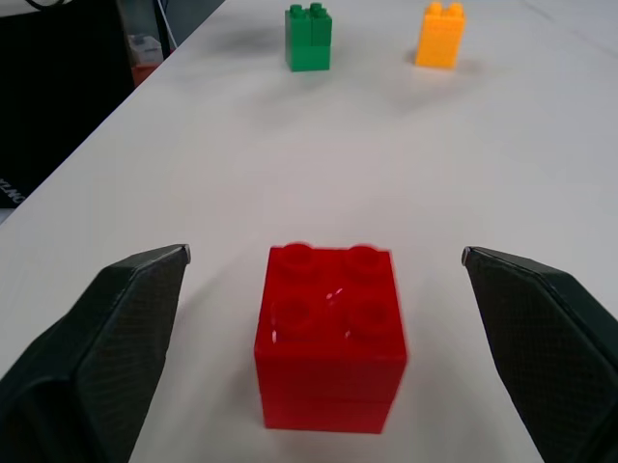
Query: Is the cube at 330,334's width under 42 millimetres?
Result: yes
Query: Length of the cube at 330,334? A rough figure will do.
Result: 48 millimetres
